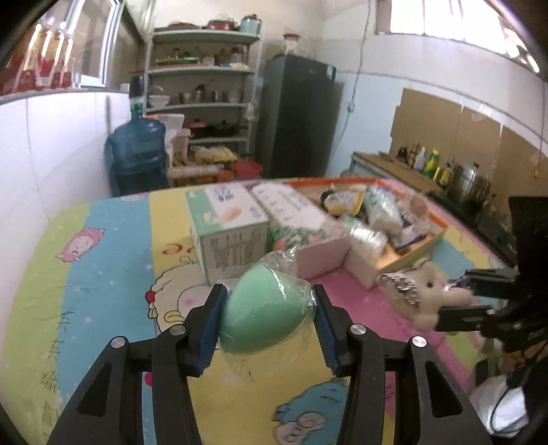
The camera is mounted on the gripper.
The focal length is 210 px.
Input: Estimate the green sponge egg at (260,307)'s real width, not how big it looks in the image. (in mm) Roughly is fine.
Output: 36 mm
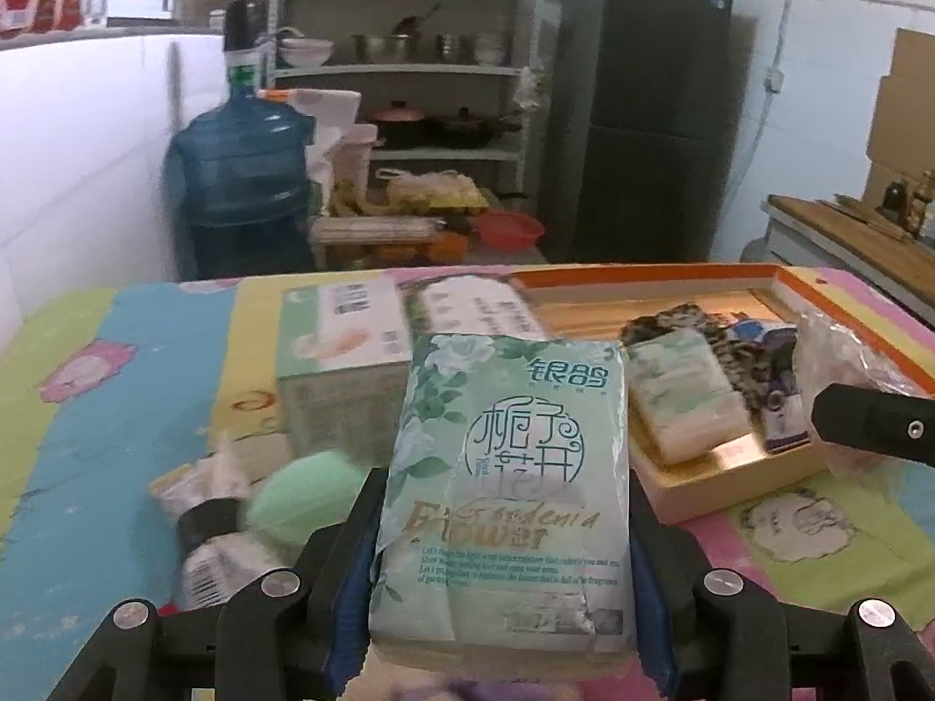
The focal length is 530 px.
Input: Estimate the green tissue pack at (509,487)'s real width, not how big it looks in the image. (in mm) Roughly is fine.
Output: 47 mm
